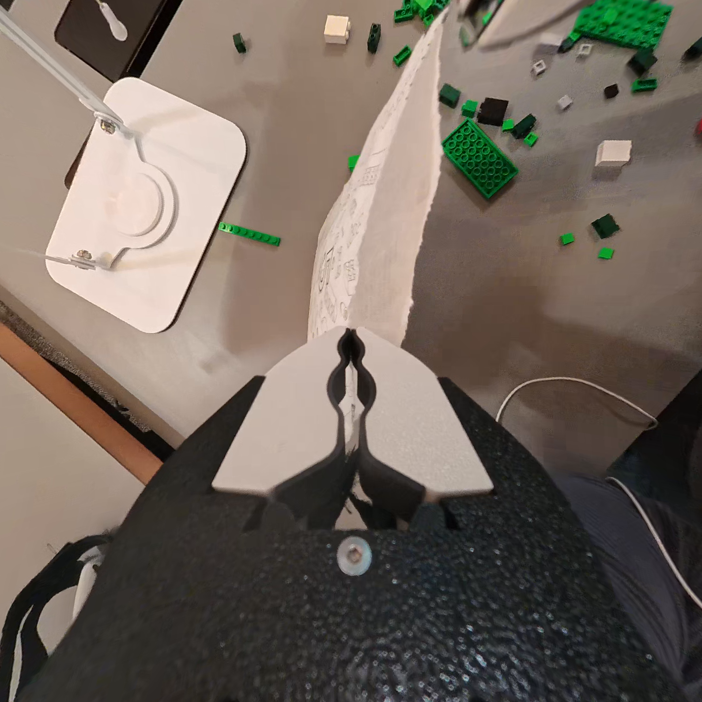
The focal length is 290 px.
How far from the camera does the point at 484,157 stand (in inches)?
9.98

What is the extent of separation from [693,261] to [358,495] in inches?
13.48

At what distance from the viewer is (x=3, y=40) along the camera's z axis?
0.32 meters

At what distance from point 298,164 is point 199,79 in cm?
13.6

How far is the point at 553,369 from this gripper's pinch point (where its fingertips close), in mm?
209

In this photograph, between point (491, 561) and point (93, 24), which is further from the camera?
point (93, 24)

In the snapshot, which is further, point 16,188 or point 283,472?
point 16,188

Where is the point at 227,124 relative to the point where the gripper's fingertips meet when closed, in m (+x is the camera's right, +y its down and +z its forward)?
(-0.121, -0.211, 0.142)

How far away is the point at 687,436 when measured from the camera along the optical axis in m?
0.25

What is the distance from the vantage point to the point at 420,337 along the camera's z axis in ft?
0.89

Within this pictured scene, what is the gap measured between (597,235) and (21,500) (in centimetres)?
58.1

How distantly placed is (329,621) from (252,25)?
1.425ft

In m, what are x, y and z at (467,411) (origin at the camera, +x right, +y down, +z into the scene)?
(0.033, 0.017, 0.083)

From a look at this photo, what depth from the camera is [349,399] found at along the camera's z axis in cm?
14.9

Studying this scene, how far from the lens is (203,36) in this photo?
289mm

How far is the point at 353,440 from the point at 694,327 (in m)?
0.30

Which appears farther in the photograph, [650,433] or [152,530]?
[650,433]

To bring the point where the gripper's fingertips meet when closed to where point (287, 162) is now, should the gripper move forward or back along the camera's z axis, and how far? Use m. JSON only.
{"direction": "forward", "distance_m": 0.139}

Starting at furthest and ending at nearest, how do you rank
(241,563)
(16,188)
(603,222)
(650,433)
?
(16,188) → (650,433) → (603,222) → (241,563)

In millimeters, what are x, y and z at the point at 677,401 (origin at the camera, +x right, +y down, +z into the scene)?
(275, 42, 248)

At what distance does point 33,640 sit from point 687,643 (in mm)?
429

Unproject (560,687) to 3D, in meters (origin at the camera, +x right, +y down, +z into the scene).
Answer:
(0.027, 0.043, 0.037)

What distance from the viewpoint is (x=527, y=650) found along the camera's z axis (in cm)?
4.0

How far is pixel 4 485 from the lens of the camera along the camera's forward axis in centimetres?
28.9

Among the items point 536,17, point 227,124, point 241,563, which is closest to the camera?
point 241,563

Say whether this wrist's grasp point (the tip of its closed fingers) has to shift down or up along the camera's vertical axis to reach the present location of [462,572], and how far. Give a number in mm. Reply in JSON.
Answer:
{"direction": "down", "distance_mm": 45}

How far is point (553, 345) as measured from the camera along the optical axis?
0.26m
